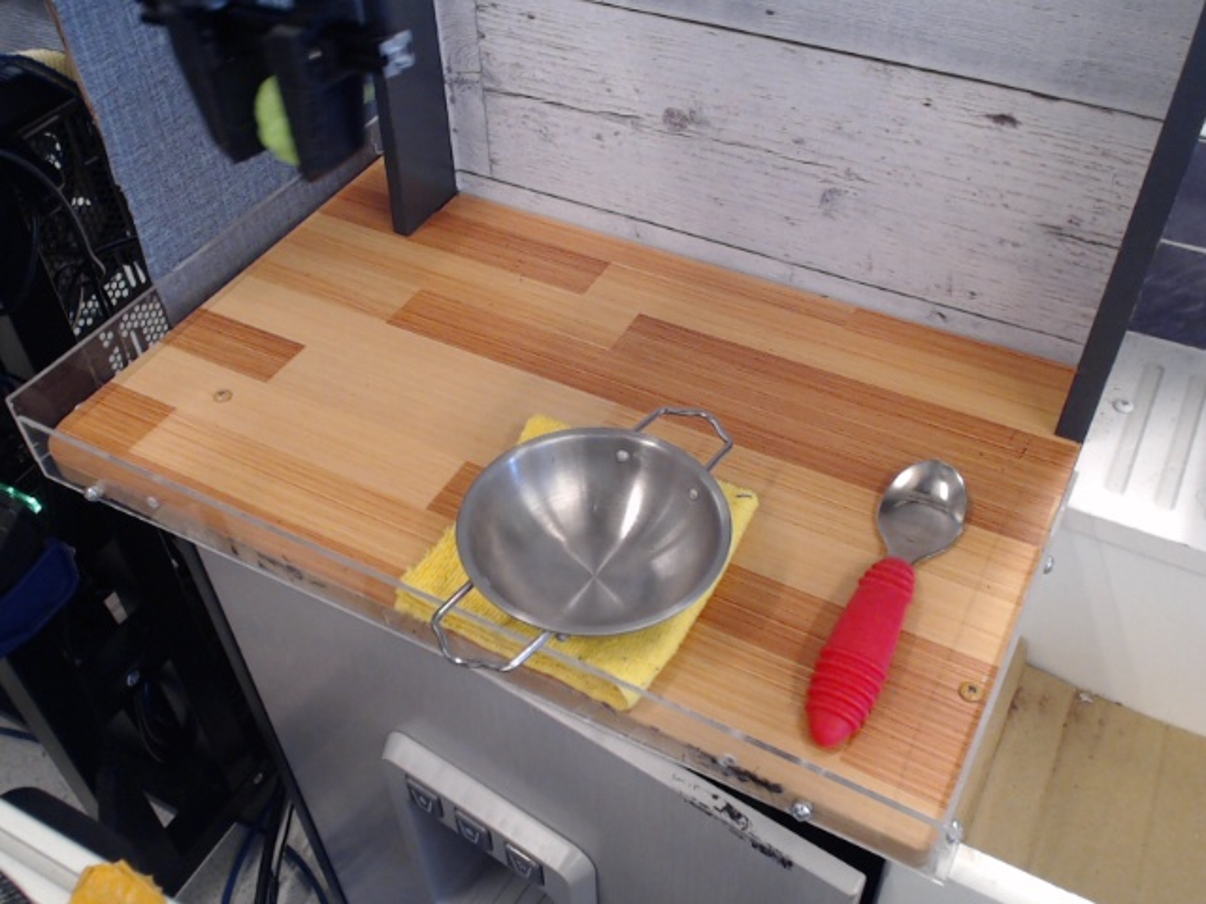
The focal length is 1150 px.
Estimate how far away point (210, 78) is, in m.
0.357
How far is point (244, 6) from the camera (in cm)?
35.1
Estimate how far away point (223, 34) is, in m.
0.355
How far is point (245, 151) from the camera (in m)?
0.379
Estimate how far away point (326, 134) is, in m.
0.361
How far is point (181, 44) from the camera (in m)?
0.353
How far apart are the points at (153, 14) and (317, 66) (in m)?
0.072
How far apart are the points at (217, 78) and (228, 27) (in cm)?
1.6
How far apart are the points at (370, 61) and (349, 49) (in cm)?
0.8
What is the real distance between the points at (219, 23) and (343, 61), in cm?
4.9
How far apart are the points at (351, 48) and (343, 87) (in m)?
0.032
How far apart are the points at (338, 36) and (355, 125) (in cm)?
4.1
